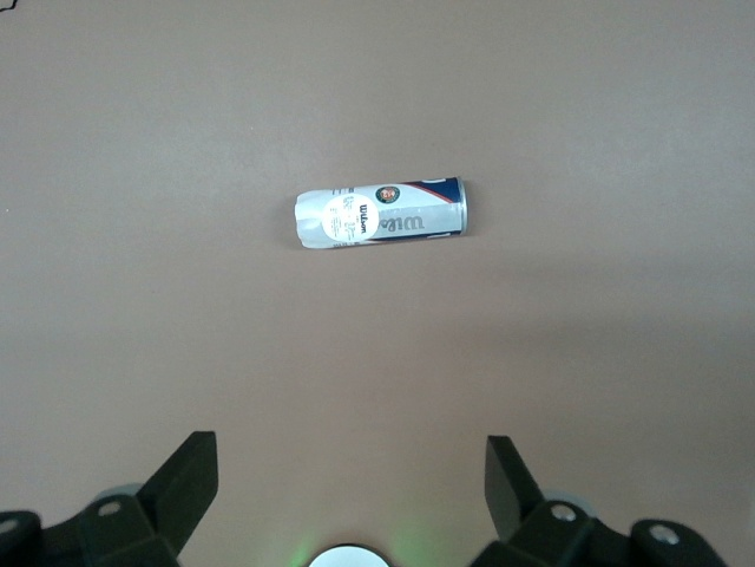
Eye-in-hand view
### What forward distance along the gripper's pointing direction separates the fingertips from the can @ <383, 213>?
0.409 metres

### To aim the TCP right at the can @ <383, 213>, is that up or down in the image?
Up

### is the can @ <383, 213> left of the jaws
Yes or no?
No

